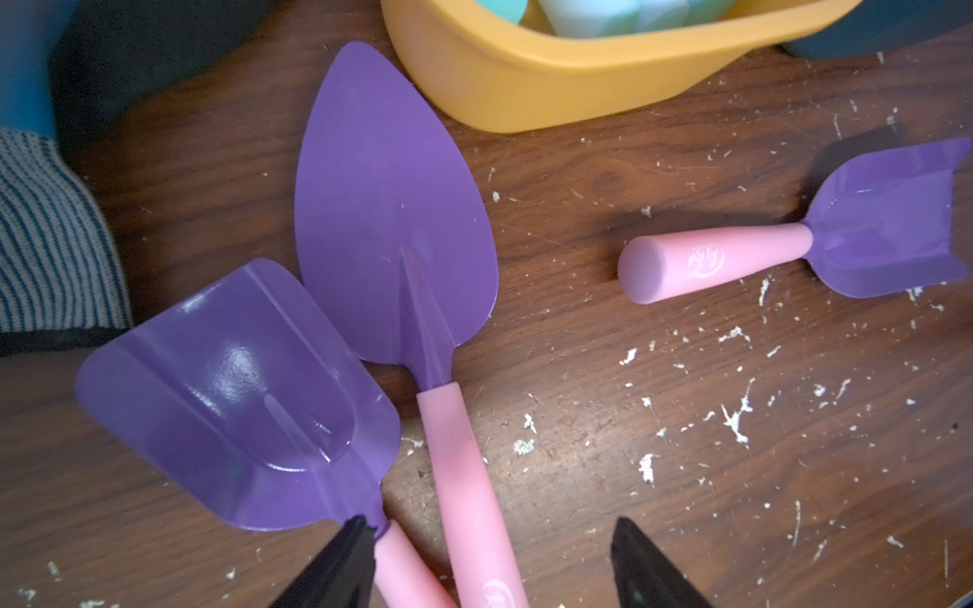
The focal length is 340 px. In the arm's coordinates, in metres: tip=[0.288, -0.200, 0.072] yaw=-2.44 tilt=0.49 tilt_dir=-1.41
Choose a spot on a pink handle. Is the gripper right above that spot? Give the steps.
Pink handle: pixel (478, 541)
Spot straight below the gripper: (464, 470)
Gap right in the image ≈ 0.004 m
Gap up in the image ≈ -0.022 m
Image right, in the arm's axes = (cos(yaw), sin(yaw)) = (cos(-2.44), sin(-2.44)) = (-0.764, -0.645)
Image up, in the arm's axes = (-sin(yaw), cos(yaw)) = (0.645, -0.764)
Move = gap right × image right + gap up × image up = 0.004 × (-0.764, -0.645) + (-0.022) × (0.645, -0.764) = (-0.017, 0.014) m
New position = tip + move = (0.288, -0.200) + (-0.017, 0.014) = (0.271, -0.186) m
Distance to move = √((-0.017)² + 0.014²) = 0.022 m
Lined up (within 0.02 m)? 0.022 ≥ 0.02, so no
